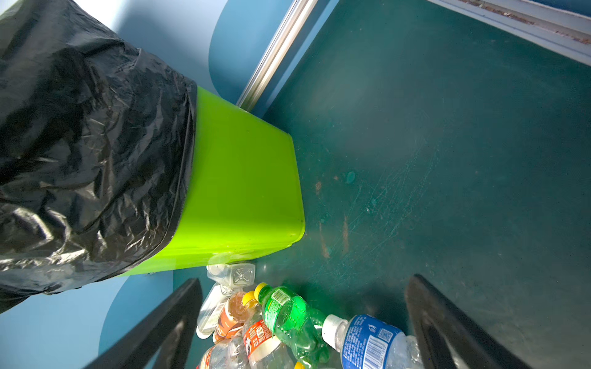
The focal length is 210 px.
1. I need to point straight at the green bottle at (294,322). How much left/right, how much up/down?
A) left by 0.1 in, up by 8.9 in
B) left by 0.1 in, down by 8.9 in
B
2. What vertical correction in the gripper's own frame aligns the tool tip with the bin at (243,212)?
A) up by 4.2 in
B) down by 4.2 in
B
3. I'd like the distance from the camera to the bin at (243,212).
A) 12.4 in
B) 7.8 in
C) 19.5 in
A
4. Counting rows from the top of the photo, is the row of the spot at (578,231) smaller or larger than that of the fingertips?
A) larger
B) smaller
B
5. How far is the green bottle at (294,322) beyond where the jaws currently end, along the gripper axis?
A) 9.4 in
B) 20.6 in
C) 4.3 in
C
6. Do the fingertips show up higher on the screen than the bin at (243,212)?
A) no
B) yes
A
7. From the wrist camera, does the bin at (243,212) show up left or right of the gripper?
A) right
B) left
B
